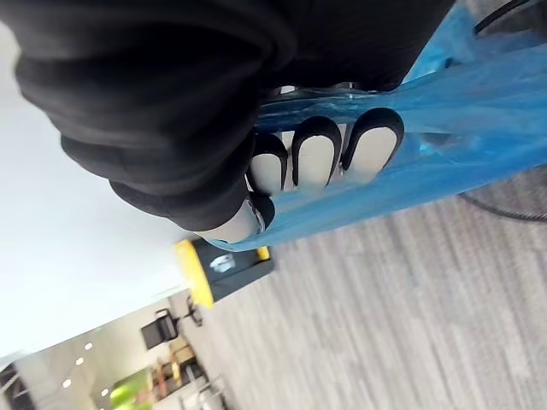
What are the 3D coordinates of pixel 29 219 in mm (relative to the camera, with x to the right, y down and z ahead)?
(-1131, 20, 1222)

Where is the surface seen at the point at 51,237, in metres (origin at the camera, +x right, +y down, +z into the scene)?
(-1.042, 0.107, 1.248)

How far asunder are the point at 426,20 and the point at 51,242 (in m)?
1.603

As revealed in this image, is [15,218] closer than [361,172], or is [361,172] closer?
[361,172]

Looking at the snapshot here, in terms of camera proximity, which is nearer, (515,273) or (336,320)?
(515,273)

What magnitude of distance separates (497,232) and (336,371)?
3.378 feet

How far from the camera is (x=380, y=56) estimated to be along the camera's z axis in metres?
0.113

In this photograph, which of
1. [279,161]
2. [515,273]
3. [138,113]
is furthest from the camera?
[515,273]

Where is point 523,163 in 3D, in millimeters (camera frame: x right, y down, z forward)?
(253, -51, 251)

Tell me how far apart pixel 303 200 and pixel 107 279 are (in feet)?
4.803

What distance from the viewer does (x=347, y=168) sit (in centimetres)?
11.9

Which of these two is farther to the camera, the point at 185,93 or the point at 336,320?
the point at 336,320

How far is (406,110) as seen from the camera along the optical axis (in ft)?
0.594

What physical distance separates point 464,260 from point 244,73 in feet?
2.548

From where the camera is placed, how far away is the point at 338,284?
105.2 cm

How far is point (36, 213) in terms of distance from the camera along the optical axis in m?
1.236

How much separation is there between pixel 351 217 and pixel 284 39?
14.2cm

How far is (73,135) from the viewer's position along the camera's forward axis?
0.061m

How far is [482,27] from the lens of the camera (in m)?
0.445

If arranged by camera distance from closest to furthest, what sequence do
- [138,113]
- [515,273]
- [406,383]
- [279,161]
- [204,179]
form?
[138,113]
[204,179]
[279,161]
[515,273]
[406,383]

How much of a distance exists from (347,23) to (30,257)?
1.610 metres

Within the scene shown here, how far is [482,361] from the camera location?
67.3 centimetres

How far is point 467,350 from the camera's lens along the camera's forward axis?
701mm
